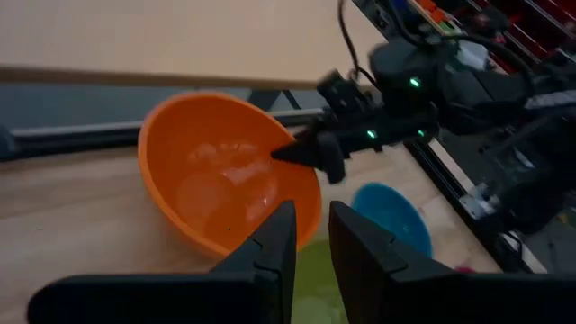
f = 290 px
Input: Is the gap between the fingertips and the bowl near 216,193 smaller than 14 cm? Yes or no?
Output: No
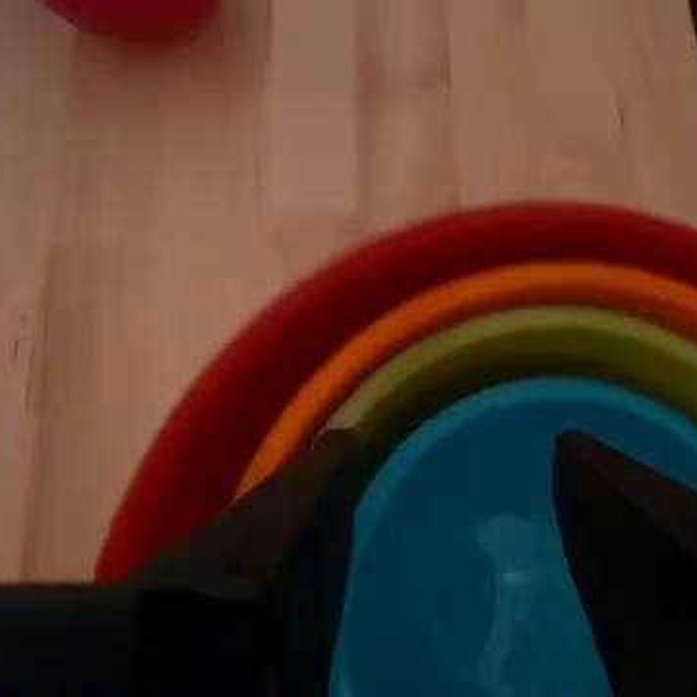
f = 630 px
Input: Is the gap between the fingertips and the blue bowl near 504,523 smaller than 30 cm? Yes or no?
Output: Yes
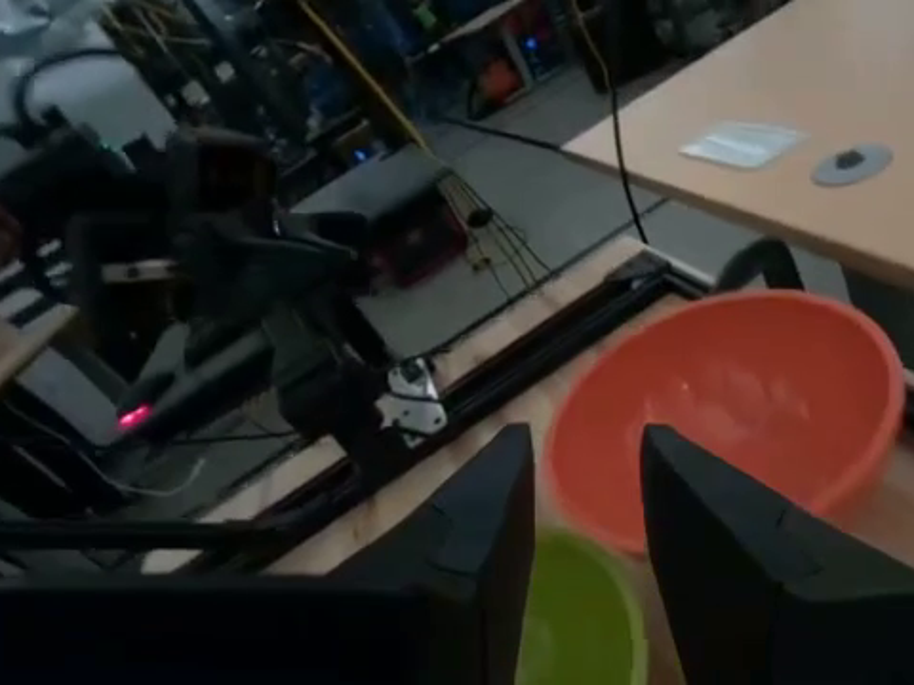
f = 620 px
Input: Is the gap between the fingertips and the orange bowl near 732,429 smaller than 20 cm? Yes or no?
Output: No
